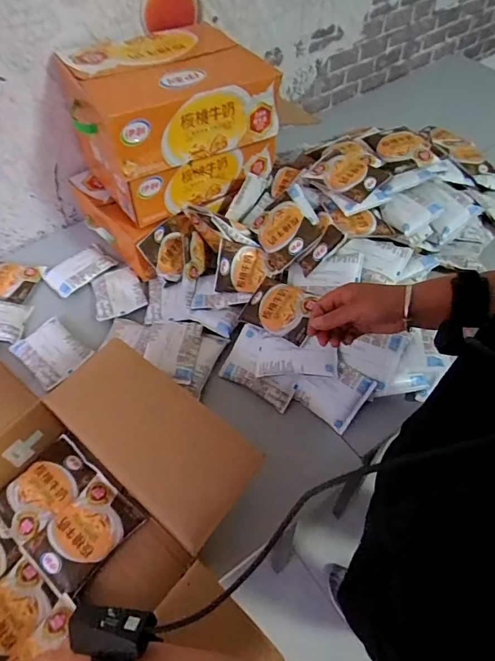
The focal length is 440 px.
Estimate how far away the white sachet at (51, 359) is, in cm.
78.9
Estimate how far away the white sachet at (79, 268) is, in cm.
91.4
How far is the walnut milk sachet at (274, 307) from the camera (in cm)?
73.6
